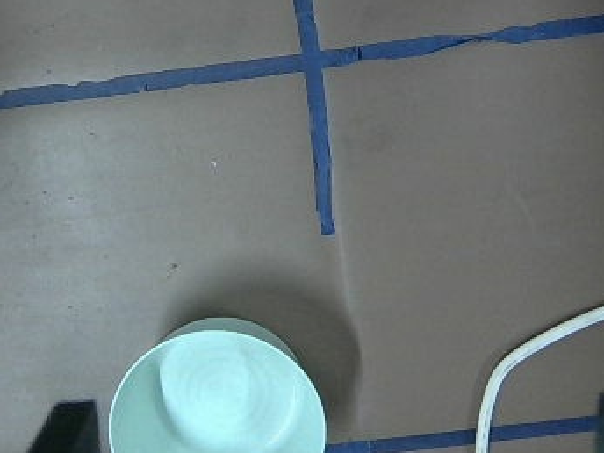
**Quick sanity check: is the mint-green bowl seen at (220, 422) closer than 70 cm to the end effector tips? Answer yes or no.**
Yes

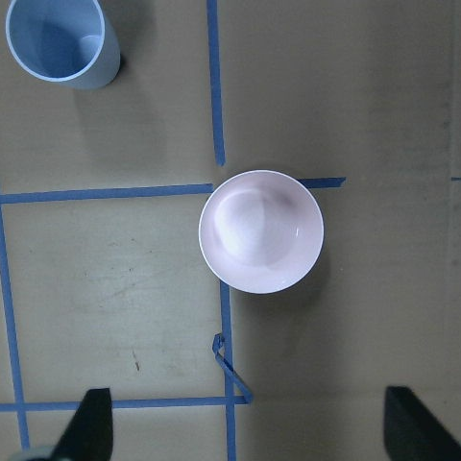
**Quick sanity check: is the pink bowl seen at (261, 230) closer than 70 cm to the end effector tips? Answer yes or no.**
Yes

